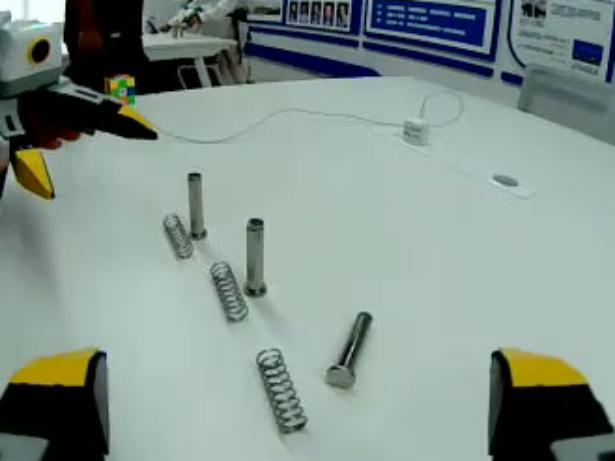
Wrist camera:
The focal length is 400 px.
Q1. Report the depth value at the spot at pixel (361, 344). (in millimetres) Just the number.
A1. 236

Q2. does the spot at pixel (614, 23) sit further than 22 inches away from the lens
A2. Yep

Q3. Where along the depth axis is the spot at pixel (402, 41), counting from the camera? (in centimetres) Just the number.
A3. 249.2

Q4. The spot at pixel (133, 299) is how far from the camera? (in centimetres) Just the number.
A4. 26.3

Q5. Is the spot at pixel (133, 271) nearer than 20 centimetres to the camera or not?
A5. Nope

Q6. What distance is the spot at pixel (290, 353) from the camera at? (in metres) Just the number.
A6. 0.237

